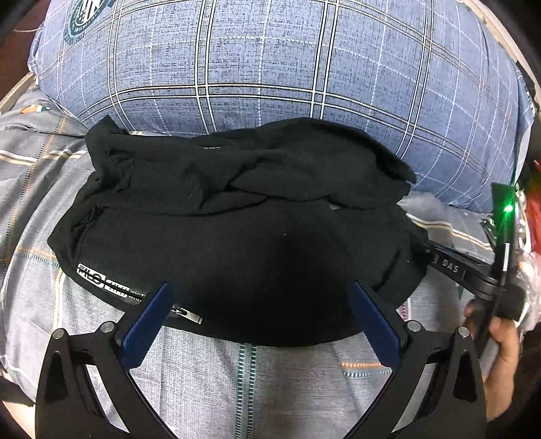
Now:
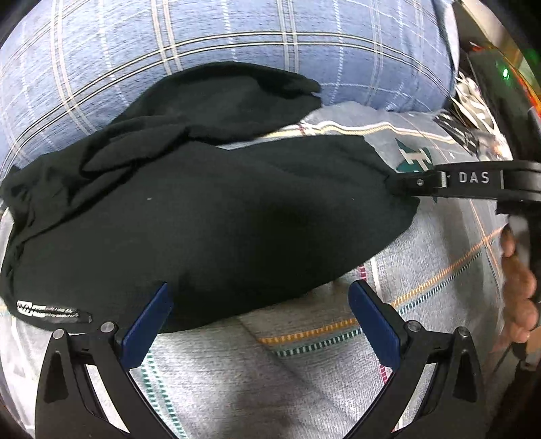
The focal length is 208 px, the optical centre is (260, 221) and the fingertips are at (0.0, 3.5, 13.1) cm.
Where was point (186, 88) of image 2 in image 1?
[318, 135]
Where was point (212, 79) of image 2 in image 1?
[341, 136]
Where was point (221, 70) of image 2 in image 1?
[351, 134]
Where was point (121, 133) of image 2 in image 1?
[267, 161]
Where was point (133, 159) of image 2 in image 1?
[277, 196]
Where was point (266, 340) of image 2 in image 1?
[344, 364]
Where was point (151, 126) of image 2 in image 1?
[294, 167]
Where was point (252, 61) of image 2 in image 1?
[376, 138]
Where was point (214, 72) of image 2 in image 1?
[345, 132]
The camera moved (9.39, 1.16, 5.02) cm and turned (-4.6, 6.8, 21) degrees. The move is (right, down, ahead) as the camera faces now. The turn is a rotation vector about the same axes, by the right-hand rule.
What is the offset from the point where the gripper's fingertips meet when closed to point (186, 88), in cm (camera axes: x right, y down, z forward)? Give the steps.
Match in image 1: (318, 135)
Lens distortion: too large to triangulate
Depth ≈ 20.9 cm
Right of the camera ≈ -9.3 cm
Down from the camera ≈ -16.5 cm
Offset = (right, down, depth) - fingertips = (-9.3, -16.5, 20.9) - (0.0, 3.5, 13.1) = (-9.3, -20.0, 7.8) cm
Between the fingers? no
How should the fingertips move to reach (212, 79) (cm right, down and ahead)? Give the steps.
Match in image 1: (341, 136)
Lens distortion: too large to triangulate
Depth ≈ 21.0 cm
Right of the camera ≈ -6.1 cm
Down from the camera ≈ -17.7 cm
Offset = (right, down, depth) - fingertips = (-6.1, -17.7, 21.0) - (0.0, 3.5, 13.1) = (-6.1, -21.2, 7.9) cm
Between the fingers? no
